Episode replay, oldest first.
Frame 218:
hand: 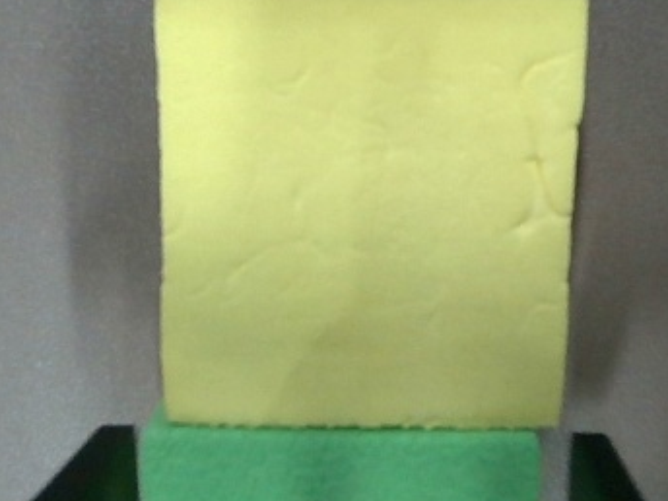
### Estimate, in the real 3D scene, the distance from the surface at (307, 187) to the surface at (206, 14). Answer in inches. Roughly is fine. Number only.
1

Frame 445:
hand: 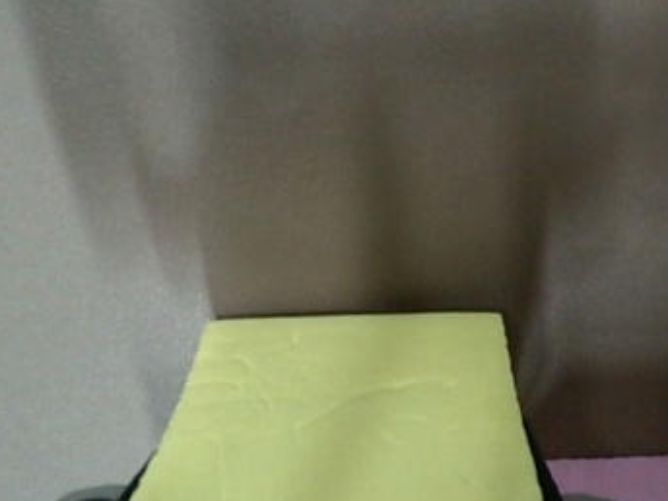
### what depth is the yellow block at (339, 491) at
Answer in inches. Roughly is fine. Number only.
5

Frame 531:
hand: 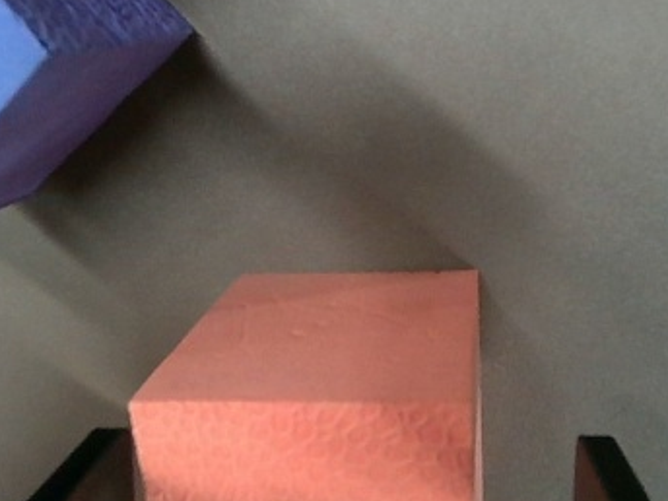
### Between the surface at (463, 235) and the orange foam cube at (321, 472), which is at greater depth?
surface at (463, 235)

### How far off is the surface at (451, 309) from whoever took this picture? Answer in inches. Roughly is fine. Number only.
6

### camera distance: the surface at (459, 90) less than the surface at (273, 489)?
No.

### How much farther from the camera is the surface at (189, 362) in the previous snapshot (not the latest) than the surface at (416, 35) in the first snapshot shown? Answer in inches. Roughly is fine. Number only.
3

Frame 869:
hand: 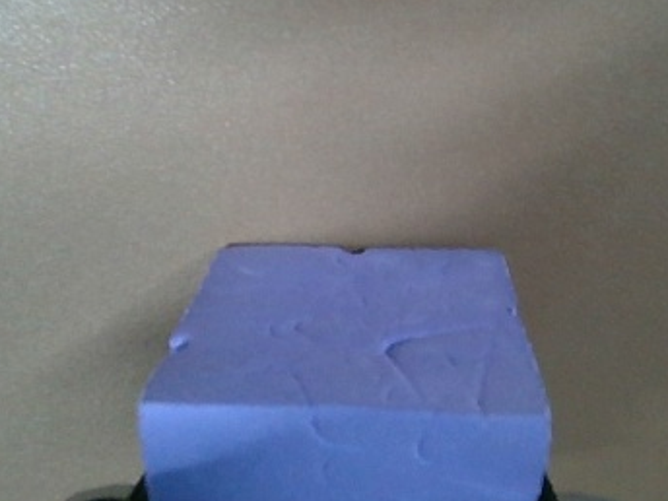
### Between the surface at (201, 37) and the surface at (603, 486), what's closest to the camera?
surface at (201, 37)

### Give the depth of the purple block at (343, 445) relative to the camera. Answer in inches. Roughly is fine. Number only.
4

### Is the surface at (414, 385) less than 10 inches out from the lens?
Yes.

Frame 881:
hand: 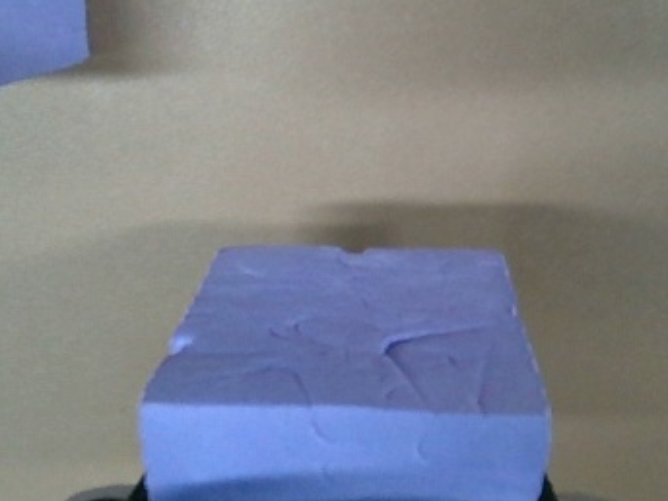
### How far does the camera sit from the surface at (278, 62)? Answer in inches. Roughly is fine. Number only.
8

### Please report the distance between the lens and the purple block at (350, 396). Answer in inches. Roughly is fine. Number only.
4

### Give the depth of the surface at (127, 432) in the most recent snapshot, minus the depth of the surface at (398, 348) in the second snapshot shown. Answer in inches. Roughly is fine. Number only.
3

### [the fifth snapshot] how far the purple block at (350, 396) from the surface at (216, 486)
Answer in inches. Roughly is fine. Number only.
1

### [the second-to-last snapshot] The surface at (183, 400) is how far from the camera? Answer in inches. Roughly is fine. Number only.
4

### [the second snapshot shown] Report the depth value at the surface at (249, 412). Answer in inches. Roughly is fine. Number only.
5

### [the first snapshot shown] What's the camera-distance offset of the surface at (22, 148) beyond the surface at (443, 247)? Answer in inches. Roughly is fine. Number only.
2

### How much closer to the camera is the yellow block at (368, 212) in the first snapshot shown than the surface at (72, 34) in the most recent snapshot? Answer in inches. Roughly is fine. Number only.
3

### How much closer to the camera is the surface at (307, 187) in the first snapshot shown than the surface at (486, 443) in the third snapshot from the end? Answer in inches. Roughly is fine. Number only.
4

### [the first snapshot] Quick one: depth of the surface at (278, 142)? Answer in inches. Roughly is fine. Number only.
4

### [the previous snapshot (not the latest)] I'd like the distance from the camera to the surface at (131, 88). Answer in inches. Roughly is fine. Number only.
6

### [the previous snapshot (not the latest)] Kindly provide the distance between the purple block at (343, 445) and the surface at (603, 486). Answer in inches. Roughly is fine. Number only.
4

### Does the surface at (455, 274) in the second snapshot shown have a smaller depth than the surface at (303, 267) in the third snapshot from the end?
Yes.

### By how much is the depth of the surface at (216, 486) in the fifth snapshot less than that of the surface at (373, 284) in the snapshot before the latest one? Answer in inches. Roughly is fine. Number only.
1

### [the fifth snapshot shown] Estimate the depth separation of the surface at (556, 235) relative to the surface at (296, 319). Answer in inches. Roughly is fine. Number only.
3

